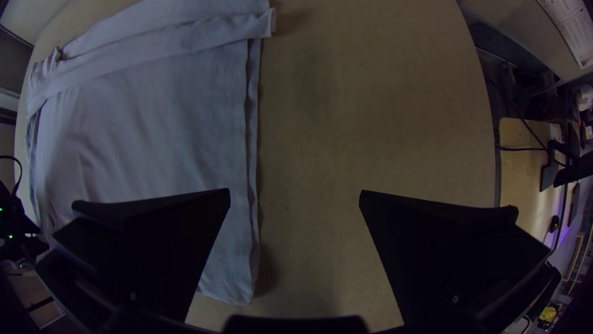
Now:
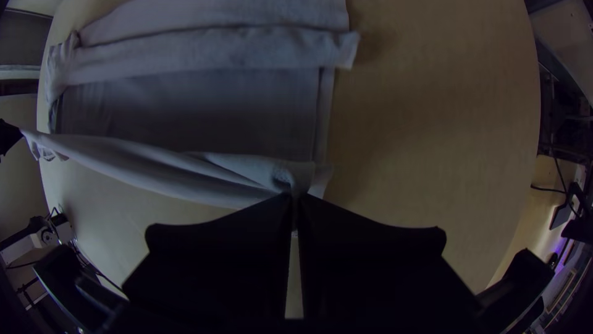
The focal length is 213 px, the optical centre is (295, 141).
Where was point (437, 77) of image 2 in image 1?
[353, 35]
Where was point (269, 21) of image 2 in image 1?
[210, 17]
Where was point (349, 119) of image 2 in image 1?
[276, 75]
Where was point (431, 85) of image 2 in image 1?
[348, 42]
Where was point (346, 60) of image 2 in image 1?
[266, 27]
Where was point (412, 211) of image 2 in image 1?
[359, 156]
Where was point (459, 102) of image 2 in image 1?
[380, 52]
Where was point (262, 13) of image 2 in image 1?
[206, 13]
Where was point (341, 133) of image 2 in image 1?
[270, 88]
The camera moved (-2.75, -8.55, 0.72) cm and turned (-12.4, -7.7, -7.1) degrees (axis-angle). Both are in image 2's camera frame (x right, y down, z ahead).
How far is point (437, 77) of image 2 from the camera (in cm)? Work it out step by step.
Same point in image 1: (353, 35)
Lens distortion: too large to triangulate
Depth ≈ 15.8 cm
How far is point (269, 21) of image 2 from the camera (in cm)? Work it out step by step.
Same point in image 1: (210, 17)
Lens distortion: too large to triangulate
Depth ≈ 16.7 cm
